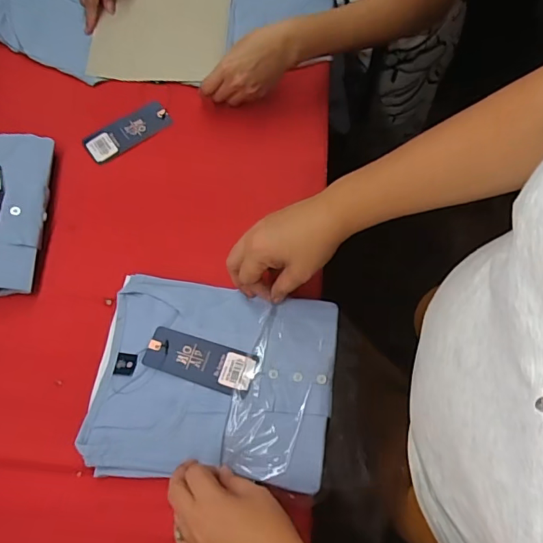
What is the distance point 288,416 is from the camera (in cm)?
50.0

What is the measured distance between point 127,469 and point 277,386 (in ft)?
0.582

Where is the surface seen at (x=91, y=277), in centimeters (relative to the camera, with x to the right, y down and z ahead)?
(-22.2, 0.7, 59.1)

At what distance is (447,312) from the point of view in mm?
373

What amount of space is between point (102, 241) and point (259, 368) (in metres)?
0.260

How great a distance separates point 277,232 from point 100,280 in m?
0.245

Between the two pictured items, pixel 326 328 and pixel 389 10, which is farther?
pixel 389 10

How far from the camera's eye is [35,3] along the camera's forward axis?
2.432 feet

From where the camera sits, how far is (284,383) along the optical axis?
0.511m

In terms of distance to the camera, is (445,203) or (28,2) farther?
(28,2)

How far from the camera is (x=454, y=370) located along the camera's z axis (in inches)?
13.18

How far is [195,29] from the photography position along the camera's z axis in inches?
30.74

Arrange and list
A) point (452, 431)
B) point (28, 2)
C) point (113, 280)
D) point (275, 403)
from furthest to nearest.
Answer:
1. point (28, 2)
2. point (113, 280)
3. point (275, 403)
4. point (452, 431)

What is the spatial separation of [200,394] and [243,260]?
15.1 centimetres

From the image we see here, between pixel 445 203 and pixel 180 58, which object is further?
pixel 180 58

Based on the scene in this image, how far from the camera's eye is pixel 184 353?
0.525m

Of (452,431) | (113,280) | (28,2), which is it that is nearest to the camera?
(452,431)

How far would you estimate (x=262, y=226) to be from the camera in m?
0.504

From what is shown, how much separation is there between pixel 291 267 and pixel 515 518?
1.015 ft

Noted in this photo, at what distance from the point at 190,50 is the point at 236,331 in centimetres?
50.6

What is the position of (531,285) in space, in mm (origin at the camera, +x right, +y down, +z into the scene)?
(134, 7, 247)

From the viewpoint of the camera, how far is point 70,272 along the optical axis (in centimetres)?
59.2

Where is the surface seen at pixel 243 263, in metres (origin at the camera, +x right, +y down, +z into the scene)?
(-0.031, -0.009, 0.521)
